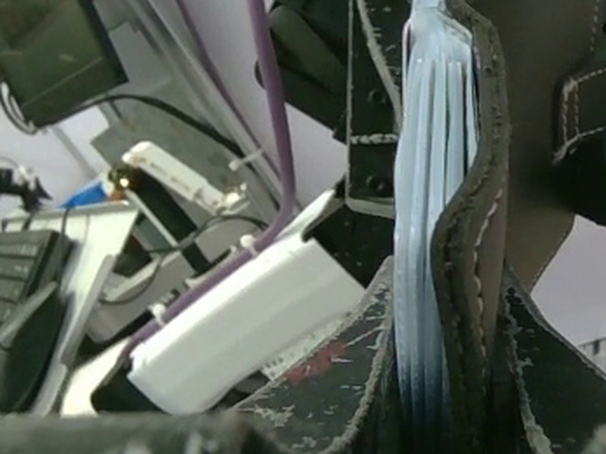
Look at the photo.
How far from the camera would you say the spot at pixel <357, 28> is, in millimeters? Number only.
265
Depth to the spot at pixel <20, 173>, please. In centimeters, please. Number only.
377.2
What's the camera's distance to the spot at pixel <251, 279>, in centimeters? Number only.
45.0
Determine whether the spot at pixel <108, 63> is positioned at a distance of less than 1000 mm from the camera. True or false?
true
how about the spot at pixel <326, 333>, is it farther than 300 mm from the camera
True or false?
true
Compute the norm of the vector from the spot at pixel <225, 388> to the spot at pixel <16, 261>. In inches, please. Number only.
11.9
